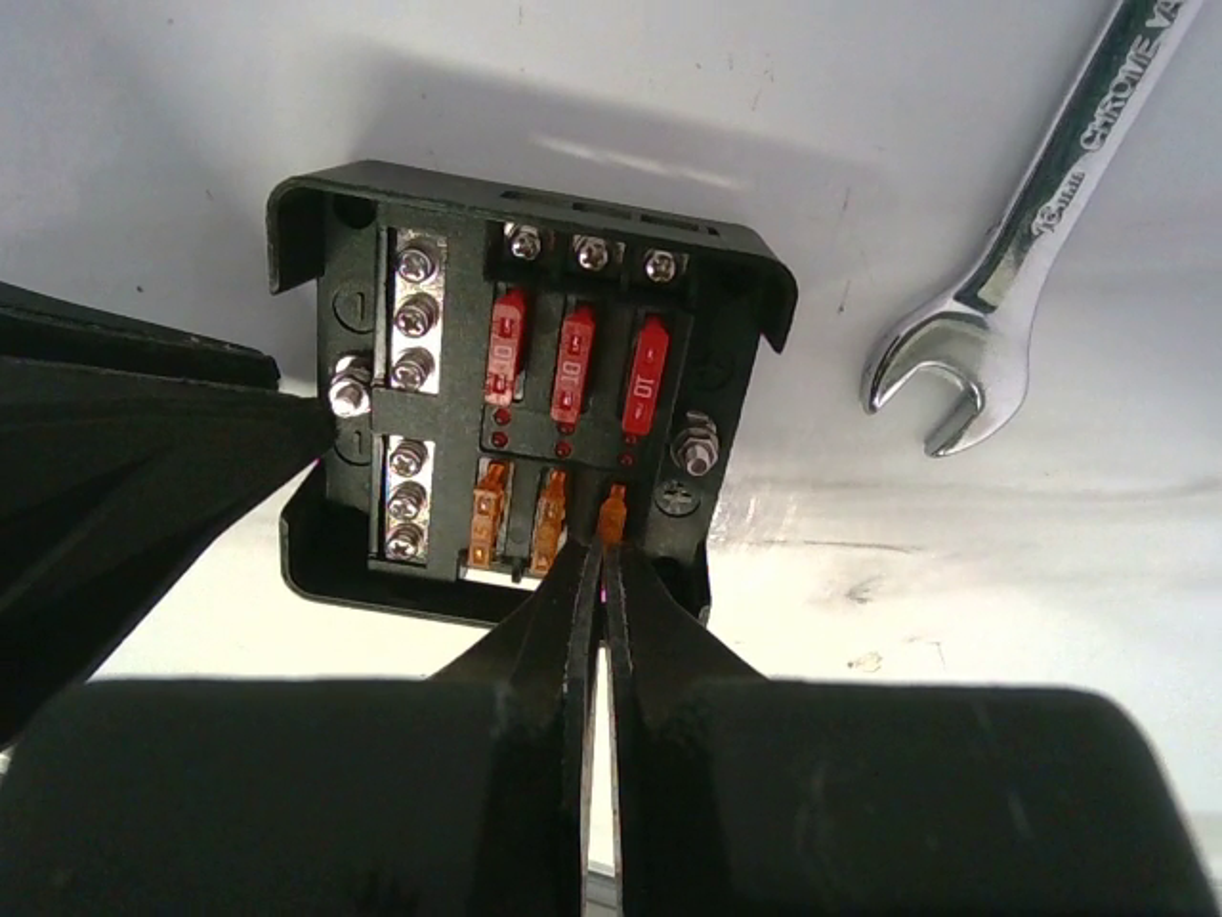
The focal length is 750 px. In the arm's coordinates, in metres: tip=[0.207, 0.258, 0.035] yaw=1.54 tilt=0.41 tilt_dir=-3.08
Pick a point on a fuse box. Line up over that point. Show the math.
Fuse box: pixel (537, 358)
Where the gripper would land: (598, 477)
Gap right in the image: about -0.008 m
Gap up in the image: about 0.039 m
Image right, in the arm's axes = (cos(yaw), sin(yaw)) = (cos(1.54), sin(1.54)) = (0.031, 1.000)
Image up, in the arm's axes = (-sin(yaw), cos(yaw)) = (-1.000, 0.031)
Move = gap right * image right + gap up * image up = -0.008 * (0.031, 1.000) + 0.039 * (-1.000, 0.031) = (-0.039, -0.007) m
Goal = tip + move = (0.207, 0.258) + (-0.039, -0.007) = (0.168, 0.251) m
Distance to move = sqrt((-0.039)^2 + (-0.007)^2) = 0.040 m
Lined up before the move (within 0.02 m)? 0.040 >= 0.02, so no
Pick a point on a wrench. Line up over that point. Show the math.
Wrench: pixel (969, 335)
Where the gripper would land: (598, 477)
Gap right in the image: about 0.078 m
Gap up in the image: about 0.036 m
Image right, in the arm's axes = (cos(yaw), sin(yaw)) = (cos(1.54), sin(1.54)) = (0.031, 1.000)
Image up, in the arm's axes = (-sin(yaw), cos(yaw)) = (-1.000, 0.031)
Move = gap right * image right + gap up * image up = 0.078 * (0.031, 1.000) + 0.036 * (-1.000, 0.031) = (-0.034, 0.079) m
Goal = tip + move = (0.207, 0.258) + (-0.034, 0.079) = (0.173, 0.337) m
Distance to move = sqrt((-0.034)^2 + 0.079^2) = 0.086 m
Lined up before the move (within 0.02 m)? 0.086 >= 0.02, so no
